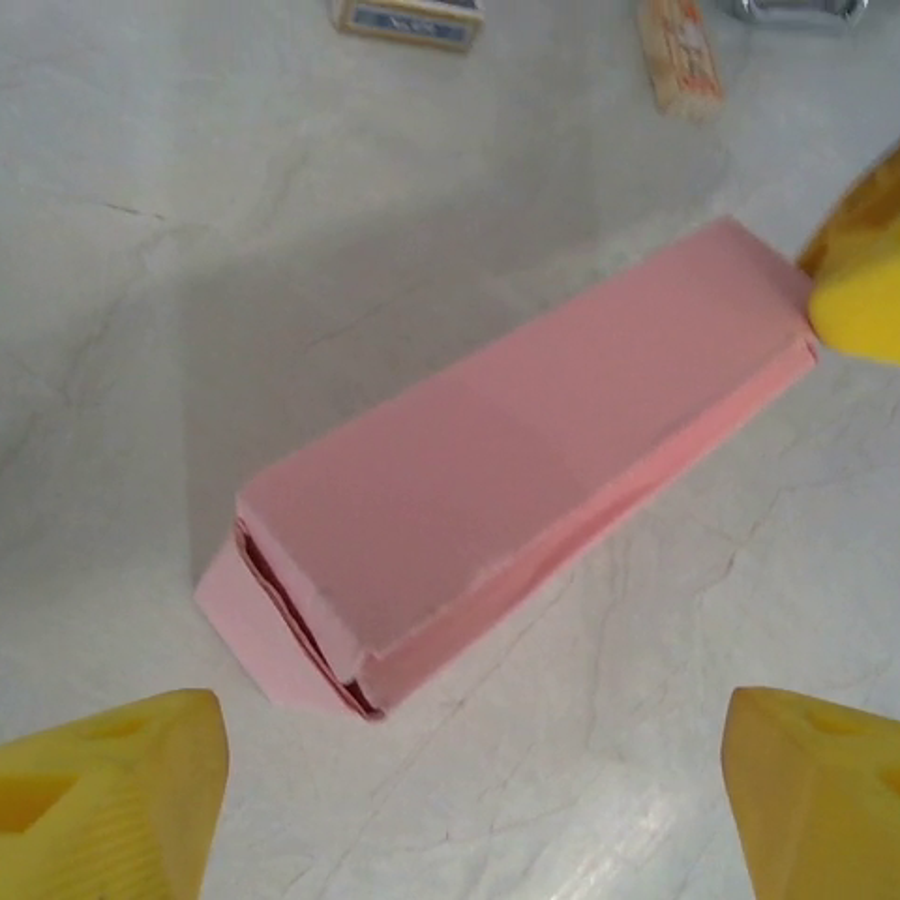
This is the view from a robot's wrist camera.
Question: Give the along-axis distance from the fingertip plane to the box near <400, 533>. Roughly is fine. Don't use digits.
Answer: four centimetres

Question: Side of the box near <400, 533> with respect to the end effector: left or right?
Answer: left

